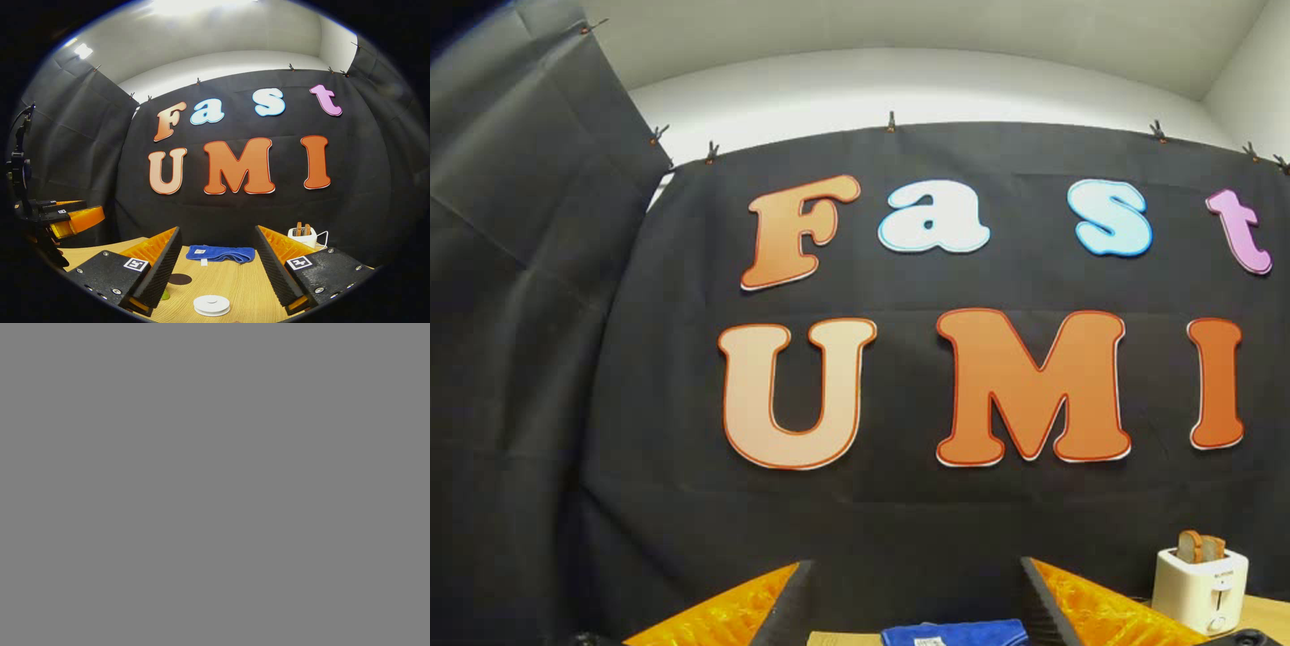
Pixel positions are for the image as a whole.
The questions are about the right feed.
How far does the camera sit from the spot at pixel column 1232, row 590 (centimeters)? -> About 28.6 centimeters.
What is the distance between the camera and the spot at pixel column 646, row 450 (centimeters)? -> Roughly 65.7 centimeters.
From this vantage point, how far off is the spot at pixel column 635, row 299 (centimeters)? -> Depth: 82.1 centimeters.
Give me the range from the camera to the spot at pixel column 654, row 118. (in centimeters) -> Roughly 130.7 centimeters from the viewpoint.
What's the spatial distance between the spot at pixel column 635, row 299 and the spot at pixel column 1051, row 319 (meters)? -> The distance is about 0.818 meters.
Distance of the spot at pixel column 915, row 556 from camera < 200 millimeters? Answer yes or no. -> no
